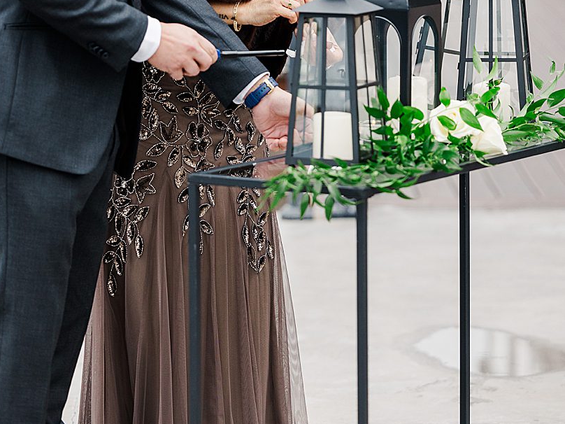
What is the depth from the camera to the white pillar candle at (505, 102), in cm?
467.6
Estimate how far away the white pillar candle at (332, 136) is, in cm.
402.7
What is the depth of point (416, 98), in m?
4.430
